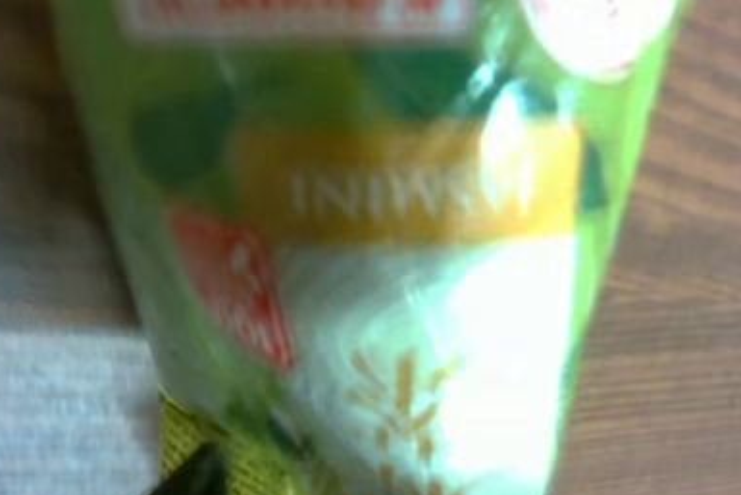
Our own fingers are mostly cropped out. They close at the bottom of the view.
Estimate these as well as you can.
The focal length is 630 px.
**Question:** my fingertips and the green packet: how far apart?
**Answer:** ~6.2cm.

